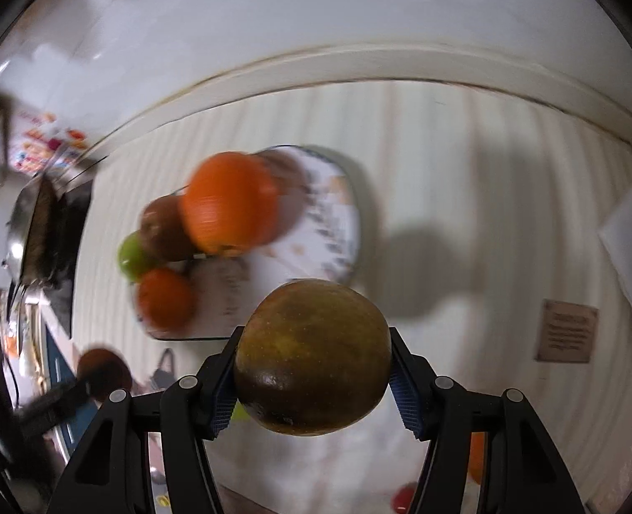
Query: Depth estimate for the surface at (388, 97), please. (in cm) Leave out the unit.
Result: 20.6
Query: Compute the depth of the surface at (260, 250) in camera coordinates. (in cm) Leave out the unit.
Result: 21.1
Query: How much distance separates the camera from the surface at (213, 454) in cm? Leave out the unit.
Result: 20.0
